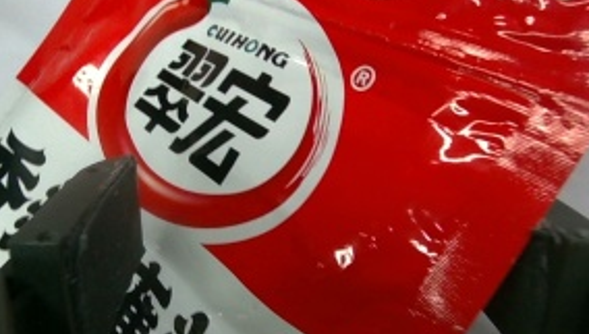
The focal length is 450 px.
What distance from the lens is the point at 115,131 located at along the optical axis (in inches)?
4.29

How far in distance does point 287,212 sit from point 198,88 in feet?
0.122

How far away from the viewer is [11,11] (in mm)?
162

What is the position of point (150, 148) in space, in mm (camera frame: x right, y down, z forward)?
(-34, -4, 103)

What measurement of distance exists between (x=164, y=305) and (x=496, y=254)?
0.061 metres

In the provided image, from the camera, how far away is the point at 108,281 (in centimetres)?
7.5

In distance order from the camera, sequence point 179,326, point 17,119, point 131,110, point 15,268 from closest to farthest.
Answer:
point 15,268 < point 179,326 < point 131,110 < point 17,119

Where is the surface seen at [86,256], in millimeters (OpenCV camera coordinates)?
(-32, 14, 66)

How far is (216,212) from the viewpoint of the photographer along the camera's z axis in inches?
4.10

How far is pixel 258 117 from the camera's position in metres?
0.097

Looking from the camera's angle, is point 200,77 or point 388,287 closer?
point 388,287

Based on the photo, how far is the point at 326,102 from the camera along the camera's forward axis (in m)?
0.093

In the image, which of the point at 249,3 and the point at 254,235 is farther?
the point at 249,3

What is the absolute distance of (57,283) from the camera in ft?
0.206

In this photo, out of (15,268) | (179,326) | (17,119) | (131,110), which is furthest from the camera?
(17,119)

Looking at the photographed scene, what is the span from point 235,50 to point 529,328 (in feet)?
0.266

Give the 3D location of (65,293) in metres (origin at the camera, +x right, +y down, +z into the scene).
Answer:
(-0.033, 0.018, 0.063)

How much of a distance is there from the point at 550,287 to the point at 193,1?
104 mm

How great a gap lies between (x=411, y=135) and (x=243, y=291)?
0.141 feet

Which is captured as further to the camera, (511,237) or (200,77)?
(200,77)

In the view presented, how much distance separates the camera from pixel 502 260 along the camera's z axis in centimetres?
7.4

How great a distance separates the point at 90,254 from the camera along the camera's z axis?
0.223ft
